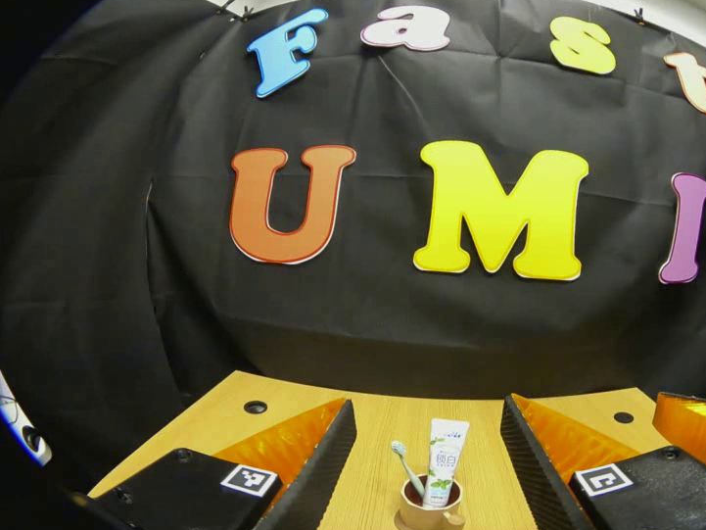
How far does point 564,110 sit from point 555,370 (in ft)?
2.215

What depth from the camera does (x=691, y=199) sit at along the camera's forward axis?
37.1 centimetres

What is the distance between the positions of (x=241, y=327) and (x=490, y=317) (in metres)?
0.554

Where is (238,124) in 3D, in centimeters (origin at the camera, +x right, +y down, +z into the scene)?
(-31.2, -39.0, 68.5)

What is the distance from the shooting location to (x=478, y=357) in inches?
23.19

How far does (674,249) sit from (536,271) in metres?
0.354

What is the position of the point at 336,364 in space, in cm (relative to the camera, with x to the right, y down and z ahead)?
(-4.5, 24.5, 65.8)

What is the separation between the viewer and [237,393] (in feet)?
2.010

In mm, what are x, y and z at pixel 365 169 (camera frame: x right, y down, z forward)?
(18, -222, 623)

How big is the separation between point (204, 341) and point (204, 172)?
18.15 inches

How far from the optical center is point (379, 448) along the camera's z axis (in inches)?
17.84

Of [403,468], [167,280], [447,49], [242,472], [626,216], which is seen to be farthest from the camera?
[167,280]

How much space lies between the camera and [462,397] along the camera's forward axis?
2.011ft

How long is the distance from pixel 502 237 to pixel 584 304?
24.3 cm

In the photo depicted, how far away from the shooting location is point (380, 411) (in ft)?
1.868

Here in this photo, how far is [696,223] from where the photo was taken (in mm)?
374

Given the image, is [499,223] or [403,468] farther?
[499,223]

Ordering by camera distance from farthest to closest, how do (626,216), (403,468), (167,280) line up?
(167,280), (626,216), (403,468)

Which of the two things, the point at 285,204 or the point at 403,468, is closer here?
the point at 403,468

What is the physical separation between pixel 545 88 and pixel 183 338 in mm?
1101

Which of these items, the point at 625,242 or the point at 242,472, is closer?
the point at 242,472

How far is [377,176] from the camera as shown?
0.618m

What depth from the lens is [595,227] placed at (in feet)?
1.614
